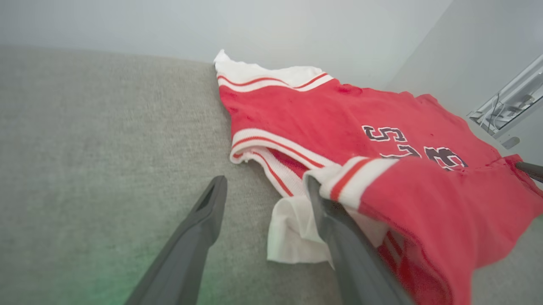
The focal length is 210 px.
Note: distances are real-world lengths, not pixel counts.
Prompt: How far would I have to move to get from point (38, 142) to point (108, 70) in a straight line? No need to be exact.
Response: Estimated: 10 cm.

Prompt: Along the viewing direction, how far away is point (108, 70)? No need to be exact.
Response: About 19 cm from the camera.

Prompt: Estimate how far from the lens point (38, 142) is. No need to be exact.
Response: Point (38, 142) sits about 12 cm away.

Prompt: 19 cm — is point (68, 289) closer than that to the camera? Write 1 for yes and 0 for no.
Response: 1

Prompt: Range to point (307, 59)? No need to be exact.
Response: Roughly 45 cm from the viewpoint.

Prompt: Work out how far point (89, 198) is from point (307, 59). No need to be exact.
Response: Approximately 44 cm.

